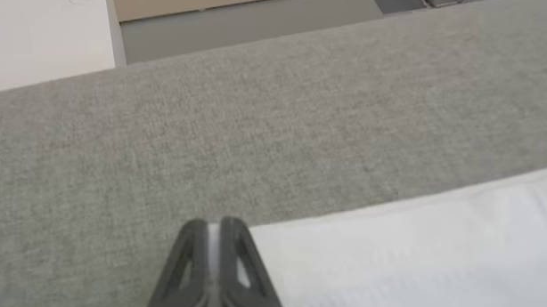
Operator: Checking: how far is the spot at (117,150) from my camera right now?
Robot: ~0.108 meters
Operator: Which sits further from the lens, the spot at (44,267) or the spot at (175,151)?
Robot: The spot at (175,151)
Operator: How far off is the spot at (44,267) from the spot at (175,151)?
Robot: ~0.043 meters
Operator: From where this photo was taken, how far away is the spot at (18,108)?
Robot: ~0.117 meters
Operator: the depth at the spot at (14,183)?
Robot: ~0.099 meters
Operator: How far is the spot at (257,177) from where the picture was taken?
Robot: ~0.109 meters
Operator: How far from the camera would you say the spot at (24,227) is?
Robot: ~0.092 meters
